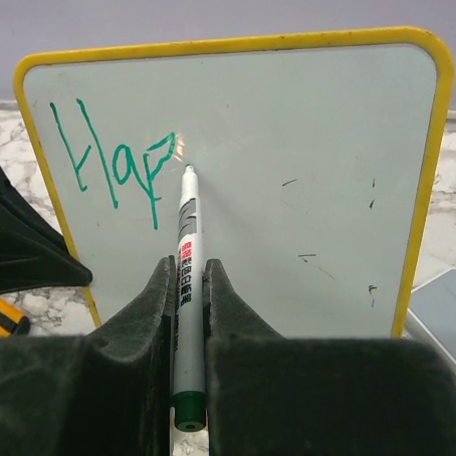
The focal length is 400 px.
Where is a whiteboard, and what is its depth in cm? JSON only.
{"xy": [308, 134], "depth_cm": 18.5}
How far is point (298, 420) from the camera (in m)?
0.03
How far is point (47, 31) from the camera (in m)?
0.61
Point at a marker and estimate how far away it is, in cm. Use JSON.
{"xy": [188, 393], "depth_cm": 9.1}
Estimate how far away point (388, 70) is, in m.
0.16
